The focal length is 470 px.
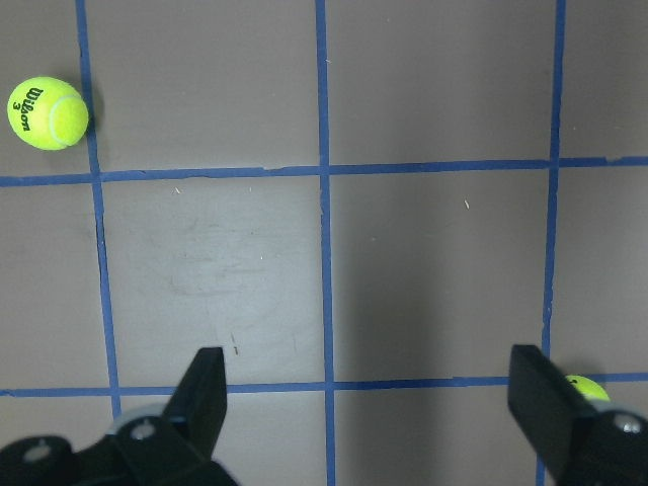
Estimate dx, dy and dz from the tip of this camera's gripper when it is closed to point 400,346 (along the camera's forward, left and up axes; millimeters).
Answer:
(359, -63, -77)

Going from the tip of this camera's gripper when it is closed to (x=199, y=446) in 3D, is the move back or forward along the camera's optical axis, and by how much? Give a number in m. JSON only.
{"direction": "back", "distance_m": 0.043}

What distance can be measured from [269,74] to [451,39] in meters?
0.185

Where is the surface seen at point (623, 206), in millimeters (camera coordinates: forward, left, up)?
(499, -307, 37)

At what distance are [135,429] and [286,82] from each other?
430 millimetres

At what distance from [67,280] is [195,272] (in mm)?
138

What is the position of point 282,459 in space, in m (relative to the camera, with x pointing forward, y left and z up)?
(0.535, 0.056, -0.247)

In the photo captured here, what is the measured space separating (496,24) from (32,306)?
22.32 inches

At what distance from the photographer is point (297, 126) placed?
1.591 feet

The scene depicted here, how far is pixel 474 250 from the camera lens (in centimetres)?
50.4

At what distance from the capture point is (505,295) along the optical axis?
511 millimetres

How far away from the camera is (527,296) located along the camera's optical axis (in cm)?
51.1

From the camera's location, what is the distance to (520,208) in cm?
49.8

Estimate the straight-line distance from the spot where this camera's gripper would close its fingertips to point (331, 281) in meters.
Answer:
0.349

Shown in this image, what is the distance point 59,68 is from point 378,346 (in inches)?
17.22

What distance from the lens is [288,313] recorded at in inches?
20.15

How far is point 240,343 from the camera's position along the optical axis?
516 mm

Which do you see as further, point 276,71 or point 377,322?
point 377,322

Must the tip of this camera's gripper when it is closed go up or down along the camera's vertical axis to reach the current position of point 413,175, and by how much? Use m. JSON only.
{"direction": "up", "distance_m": 0.107}

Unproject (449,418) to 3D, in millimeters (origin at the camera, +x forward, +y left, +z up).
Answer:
(530, -131, -198)

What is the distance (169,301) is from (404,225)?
0.264m

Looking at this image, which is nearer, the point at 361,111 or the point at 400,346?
the point at 361,111

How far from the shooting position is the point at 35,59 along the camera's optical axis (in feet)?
1.554

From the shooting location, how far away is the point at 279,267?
505 millimetres
